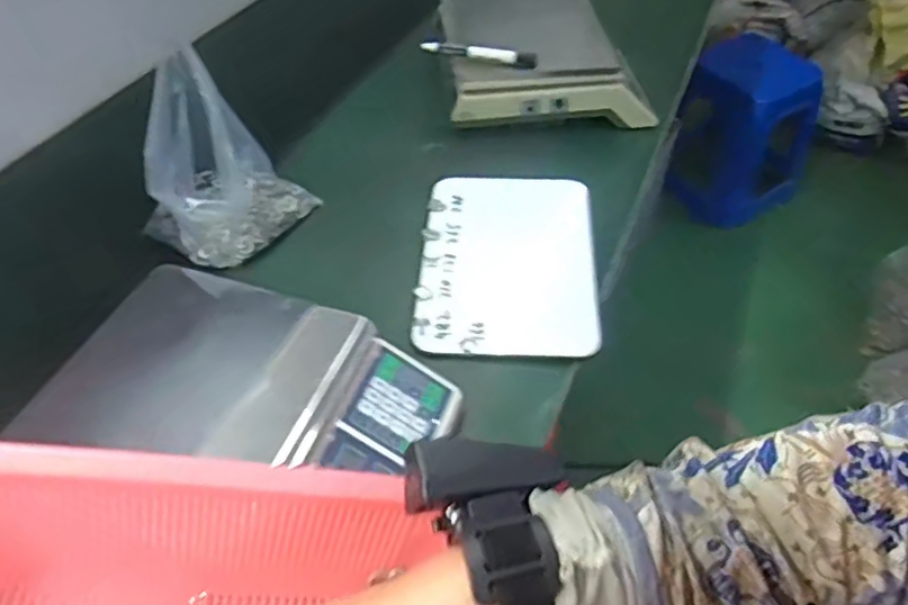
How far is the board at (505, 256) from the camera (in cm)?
83.2
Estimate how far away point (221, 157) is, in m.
0.709
